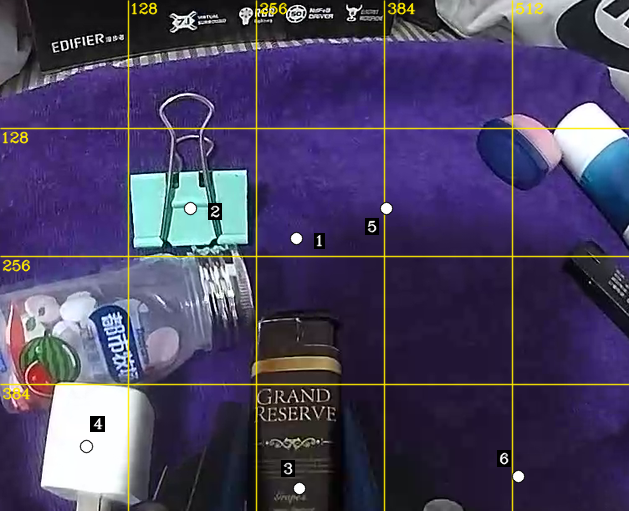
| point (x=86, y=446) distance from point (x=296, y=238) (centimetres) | 10.7 |
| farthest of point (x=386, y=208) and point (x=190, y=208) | point (x=386, y=208) |
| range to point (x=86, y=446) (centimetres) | 11.1 |
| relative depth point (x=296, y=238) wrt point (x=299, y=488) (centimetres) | 8.4 |
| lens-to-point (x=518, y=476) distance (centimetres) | 14.7 |
